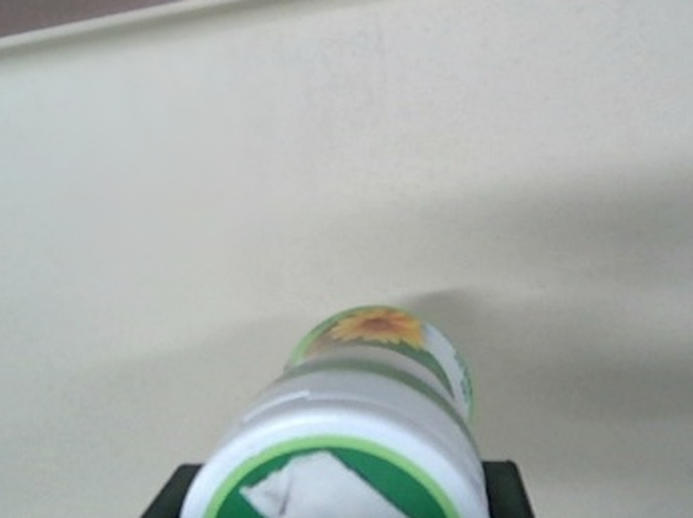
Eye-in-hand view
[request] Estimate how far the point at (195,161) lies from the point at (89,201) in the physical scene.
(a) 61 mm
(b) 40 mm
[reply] (b) 40 mm
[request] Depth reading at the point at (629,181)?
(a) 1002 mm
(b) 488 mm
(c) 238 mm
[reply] (c) 238 mm
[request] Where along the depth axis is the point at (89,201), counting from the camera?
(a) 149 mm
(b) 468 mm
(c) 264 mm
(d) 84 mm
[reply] (c) 264 mm
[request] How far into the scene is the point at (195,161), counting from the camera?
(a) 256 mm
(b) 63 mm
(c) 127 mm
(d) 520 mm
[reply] (a) 256 mm
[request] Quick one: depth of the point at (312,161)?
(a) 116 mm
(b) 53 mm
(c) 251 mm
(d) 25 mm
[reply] (c) 251 mm
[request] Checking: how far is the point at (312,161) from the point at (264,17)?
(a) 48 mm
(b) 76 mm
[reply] (a) 48 mm
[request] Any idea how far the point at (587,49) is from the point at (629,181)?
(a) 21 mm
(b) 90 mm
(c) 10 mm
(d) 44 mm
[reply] (d) 44 mm
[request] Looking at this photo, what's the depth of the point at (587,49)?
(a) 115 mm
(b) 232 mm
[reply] (b) 232 mm
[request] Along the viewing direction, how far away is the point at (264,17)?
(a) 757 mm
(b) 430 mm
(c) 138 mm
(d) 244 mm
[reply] (d) 244 mm
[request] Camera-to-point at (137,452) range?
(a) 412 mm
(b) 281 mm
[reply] (b) 281 mm
